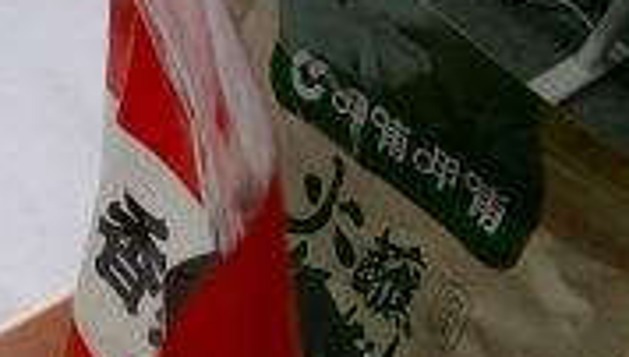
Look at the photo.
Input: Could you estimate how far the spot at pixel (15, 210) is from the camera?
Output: Looking through the camera, the spot at pixel (15, 210) is about 298 millimeters away.
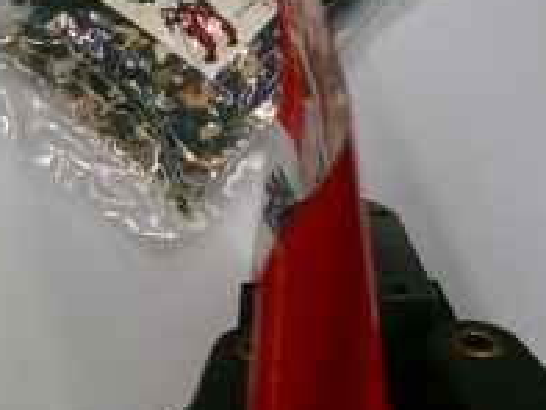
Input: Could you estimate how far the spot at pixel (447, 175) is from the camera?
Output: Looking through the camera, the spot at pixel (447, 175) is about 311 millimeters away.
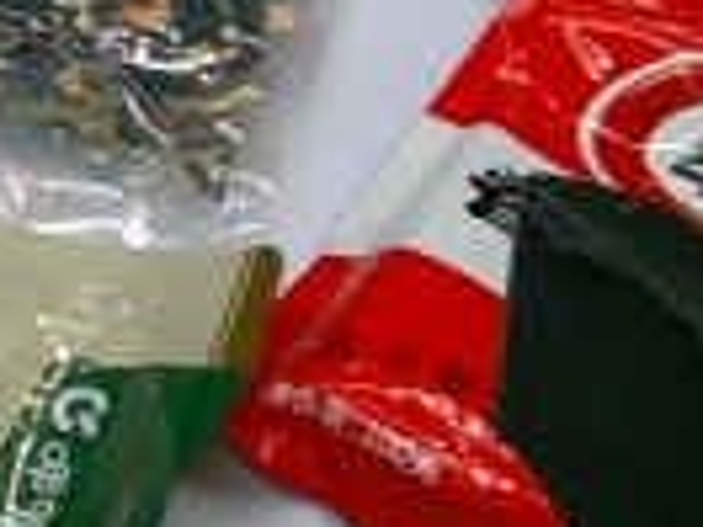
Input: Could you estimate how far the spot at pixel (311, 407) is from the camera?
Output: Looking through the camera, the spot at pixel (311, 407) is about 231 millimeters away.
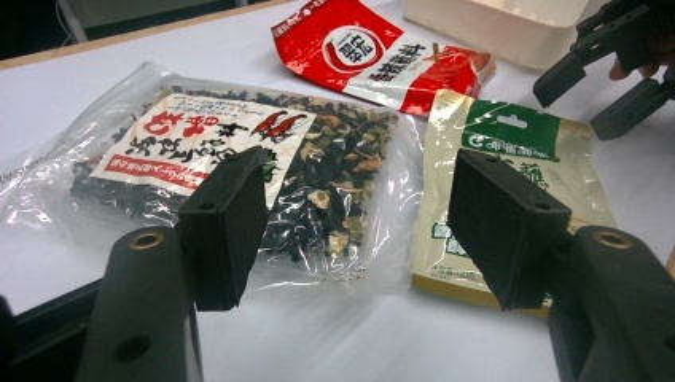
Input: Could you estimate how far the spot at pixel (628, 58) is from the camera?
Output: Looking through the camera, the spot at pixel (628, 58) is about 264 millimeters away.
